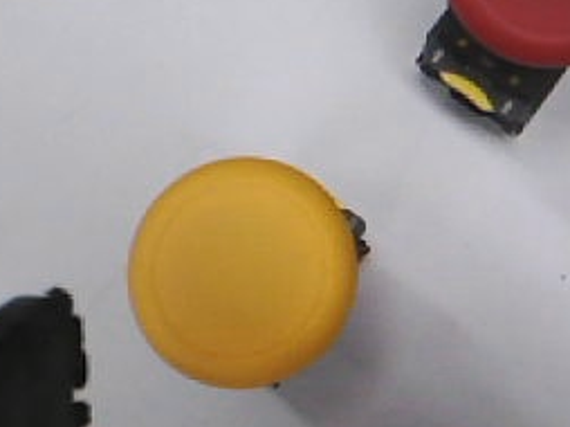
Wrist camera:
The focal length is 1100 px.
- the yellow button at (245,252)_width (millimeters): 38
